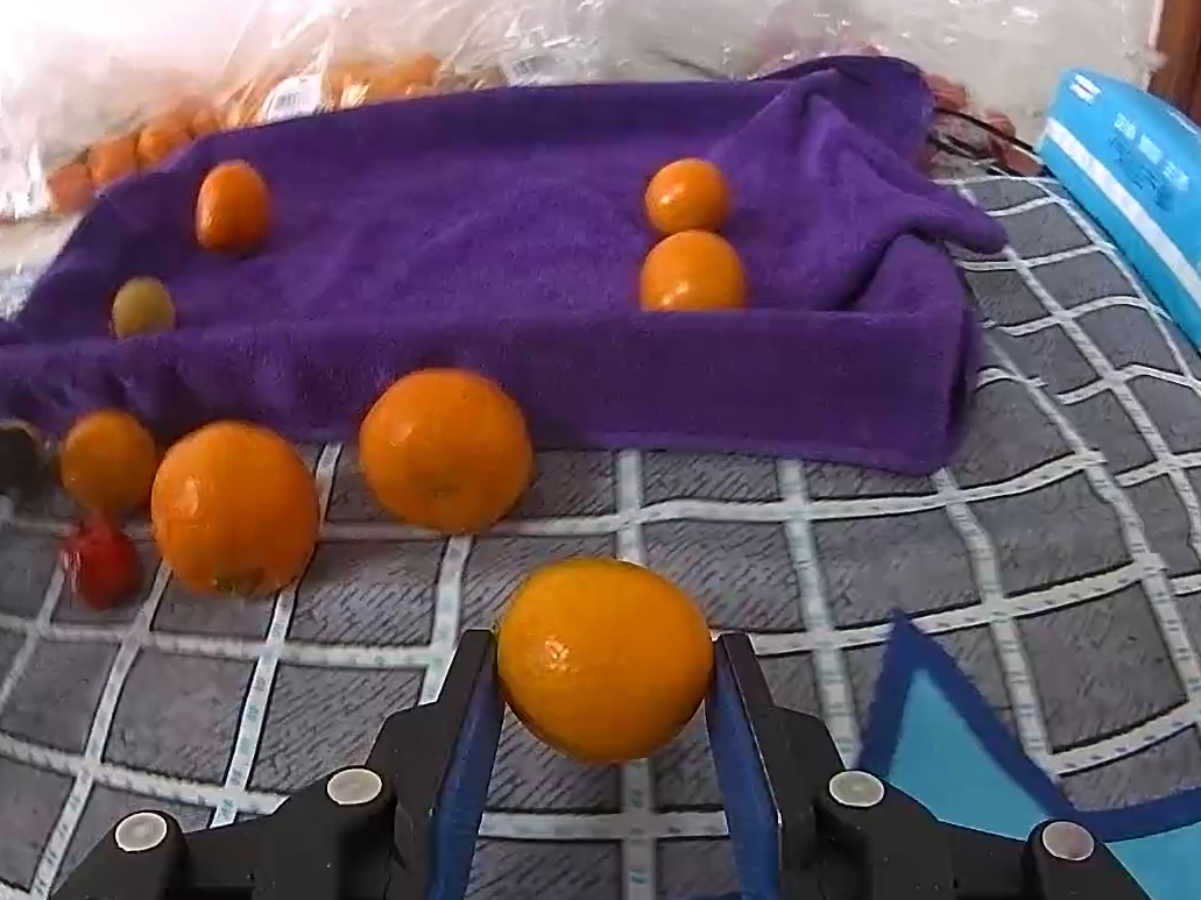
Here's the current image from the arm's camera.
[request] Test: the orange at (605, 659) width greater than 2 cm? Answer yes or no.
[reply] Yes
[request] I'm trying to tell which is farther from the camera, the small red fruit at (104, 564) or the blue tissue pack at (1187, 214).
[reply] The blue tissue pack
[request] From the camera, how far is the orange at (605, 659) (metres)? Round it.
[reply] 0.10 m
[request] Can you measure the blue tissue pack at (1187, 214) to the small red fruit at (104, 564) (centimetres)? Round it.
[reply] 38 cm
